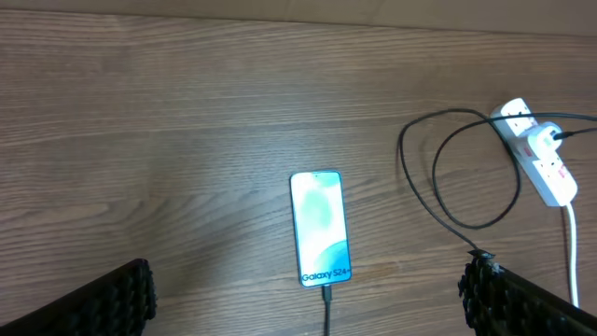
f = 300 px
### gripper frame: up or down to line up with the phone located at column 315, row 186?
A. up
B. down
B

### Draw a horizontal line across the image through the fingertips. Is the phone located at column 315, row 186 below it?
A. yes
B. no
B

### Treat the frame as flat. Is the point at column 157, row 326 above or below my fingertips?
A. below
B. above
A

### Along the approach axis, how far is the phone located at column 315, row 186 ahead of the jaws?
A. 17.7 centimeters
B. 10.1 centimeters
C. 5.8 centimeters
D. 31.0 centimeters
D

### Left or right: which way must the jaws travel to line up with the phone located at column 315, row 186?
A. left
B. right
B

